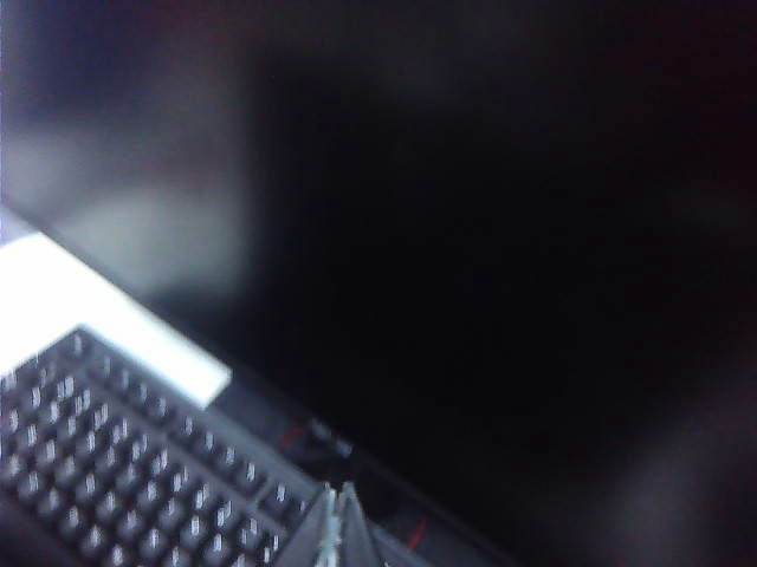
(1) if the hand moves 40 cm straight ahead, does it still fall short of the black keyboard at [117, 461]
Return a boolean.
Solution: false
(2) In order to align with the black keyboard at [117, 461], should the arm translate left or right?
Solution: left
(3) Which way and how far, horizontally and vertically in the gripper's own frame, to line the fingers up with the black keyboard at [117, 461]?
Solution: left: 17.0 cm, down: 20.3 cm
